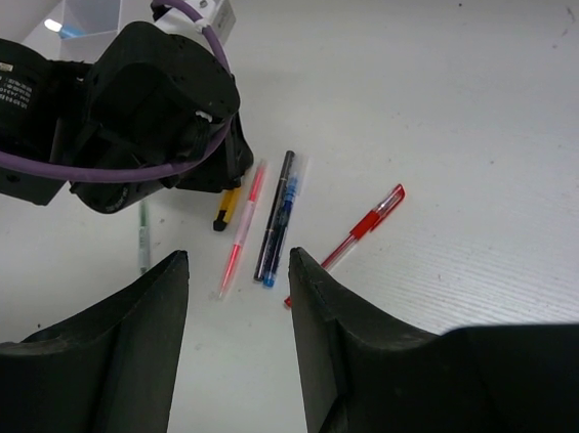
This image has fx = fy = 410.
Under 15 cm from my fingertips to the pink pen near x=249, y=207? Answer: No.
